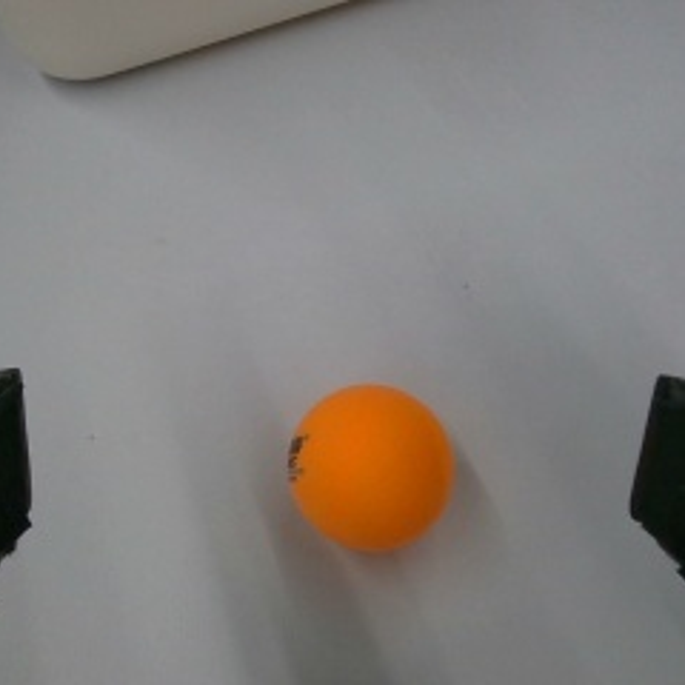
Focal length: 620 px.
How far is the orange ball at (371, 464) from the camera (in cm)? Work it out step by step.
Actual span ≈ 3.8 cm
Edges: (371, 386), (371, 549)
Apparent span = 549 − 386 = 163 px
Distance = focal length × actual span ÷ apparent span = 620 × 3.8 ÷ 163 = 14.5 cm
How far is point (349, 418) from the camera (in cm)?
14.3
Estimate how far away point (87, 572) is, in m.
0.17
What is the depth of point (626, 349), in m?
0.18
